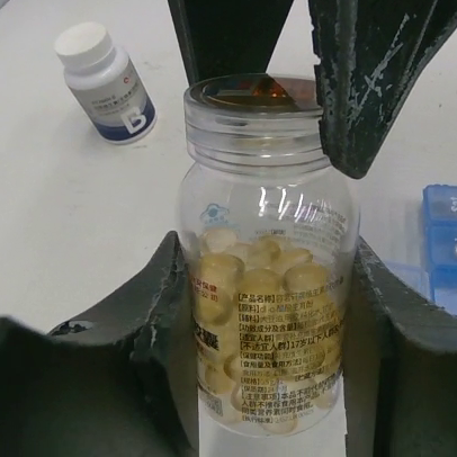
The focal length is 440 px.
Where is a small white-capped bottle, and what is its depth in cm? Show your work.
Location: (106, 82)
Endpoints: (73, 26), (136, 139)
Size in the image = sqrt((136 - 73)**2 + (139 - 26)**2) = 129 px
Physical size ~ 9.4 cm
Depth = focal length * physical size / size in the image = 440 * 9.4 / 129 = 32.1 cm
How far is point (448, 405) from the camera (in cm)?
6.4
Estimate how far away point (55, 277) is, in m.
0.30
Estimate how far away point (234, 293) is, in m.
0.11
